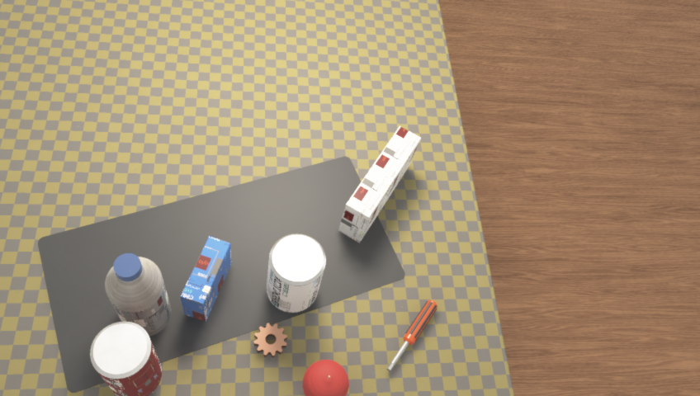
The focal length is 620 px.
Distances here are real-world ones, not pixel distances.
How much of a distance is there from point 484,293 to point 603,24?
6.336 ft

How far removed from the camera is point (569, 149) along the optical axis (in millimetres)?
2125

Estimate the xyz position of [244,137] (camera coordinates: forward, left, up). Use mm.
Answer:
(1016, 173, 100)

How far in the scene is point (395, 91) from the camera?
111.5 centimetres

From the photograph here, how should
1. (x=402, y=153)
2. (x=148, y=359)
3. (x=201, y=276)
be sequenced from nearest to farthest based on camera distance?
(x=148, y=359) < (x=201, y=276) < (x=402, y=153)

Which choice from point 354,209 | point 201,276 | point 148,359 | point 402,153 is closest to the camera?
point 148,359

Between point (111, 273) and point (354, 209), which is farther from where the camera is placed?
point (354, 209)

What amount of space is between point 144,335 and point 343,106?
53.6 centimetres

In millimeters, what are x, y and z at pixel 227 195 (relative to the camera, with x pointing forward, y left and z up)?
(957, 190, 4)

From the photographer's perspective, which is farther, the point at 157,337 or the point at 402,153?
the point at 402,153

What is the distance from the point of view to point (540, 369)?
1713mm

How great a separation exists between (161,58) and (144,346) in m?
0.559

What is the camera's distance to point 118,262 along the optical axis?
70.7cm

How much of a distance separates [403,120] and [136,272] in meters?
0.554

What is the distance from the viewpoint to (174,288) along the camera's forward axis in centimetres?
87.1

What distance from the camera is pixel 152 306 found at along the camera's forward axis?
75.7cm

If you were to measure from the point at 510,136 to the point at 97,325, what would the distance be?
160.7cm

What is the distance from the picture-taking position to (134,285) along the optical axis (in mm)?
720

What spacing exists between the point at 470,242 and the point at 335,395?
13.40 inches

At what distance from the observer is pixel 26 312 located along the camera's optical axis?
2.707 ft

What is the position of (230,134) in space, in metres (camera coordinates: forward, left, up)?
(1.015, 0.196, 0.104)

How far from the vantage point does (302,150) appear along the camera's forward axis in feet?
3.348

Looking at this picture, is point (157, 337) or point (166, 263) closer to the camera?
point (157, 337)
